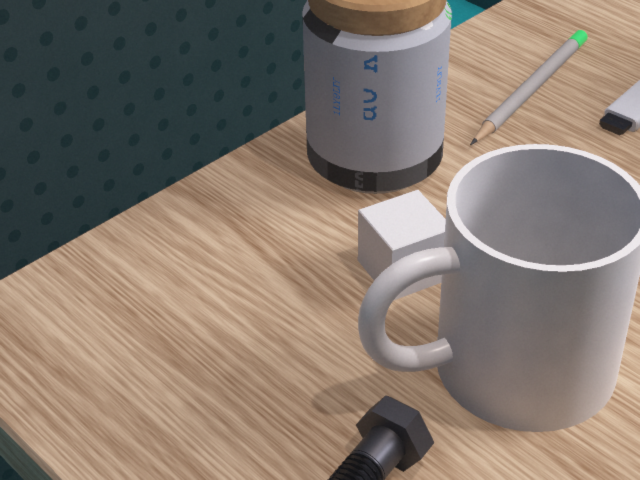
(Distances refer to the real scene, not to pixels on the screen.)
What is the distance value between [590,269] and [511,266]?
26mm

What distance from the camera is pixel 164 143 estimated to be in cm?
88.9

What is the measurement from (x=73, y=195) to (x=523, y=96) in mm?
373

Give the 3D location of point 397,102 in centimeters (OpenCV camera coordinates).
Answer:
(3.5, -6.2, 52.2)

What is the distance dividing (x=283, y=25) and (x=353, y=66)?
16.69 inches

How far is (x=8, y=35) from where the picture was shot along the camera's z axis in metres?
0.743

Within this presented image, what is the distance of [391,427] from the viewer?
0.424 meters

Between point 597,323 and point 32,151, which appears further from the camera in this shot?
point 32,151

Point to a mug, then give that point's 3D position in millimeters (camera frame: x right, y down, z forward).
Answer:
(517, 311), at (69, 25, 410)

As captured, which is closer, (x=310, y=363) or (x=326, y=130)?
(x=310, y=363)

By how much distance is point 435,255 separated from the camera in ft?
1.365

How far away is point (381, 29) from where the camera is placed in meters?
0.499

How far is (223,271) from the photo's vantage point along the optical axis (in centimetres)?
52.2

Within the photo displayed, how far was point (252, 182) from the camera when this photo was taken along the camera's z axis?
570 millimetres

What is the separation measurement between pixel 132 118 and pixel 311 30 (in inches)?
14.24

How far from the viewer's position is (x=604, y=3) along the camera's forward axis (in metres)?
0.696

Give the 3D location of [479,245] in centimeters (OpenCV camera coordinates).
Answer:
(5.5, 0.2, 40.5)
